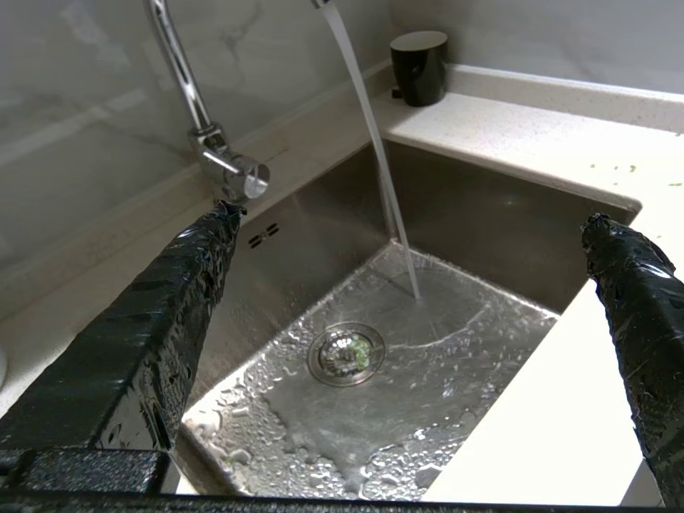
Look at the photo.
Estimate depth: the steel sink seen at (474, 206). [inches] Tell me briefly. The steel sink seen at (474, 206) sits 26 in from the camera.
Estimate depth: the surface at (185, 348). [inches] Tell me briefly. The surface at (185, 348) sits 4 in from the camera.
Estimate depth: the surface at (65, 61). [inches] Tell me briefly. The surface at (65, 61) sits 20 in from the camera.
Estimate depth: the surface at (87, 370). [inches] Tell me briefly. The surface at (87, 370) sits 3 in from the camera.
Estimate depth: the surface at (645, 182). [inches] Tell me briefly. The surface at (645, 182) sits 20 in from the camera.
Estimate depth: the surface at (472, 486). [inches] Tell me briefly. The surface at (472, 486) sits 12 in from the camera.
